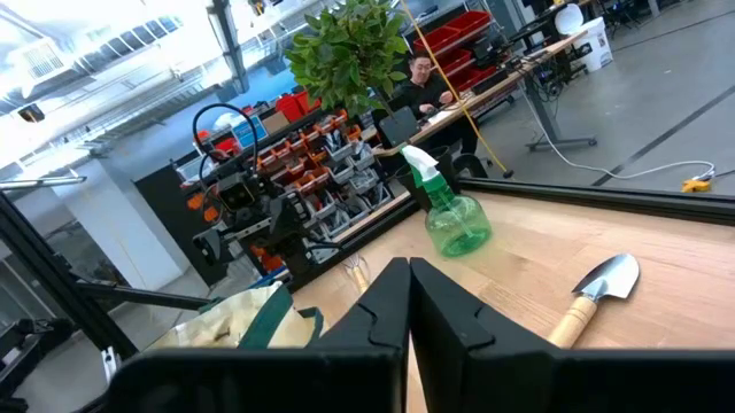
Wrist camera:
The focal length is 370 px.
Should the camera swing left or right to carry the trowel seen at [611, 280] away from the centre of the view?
Left.
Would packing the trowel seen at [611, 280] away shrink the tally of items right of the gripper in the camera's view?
Yes.
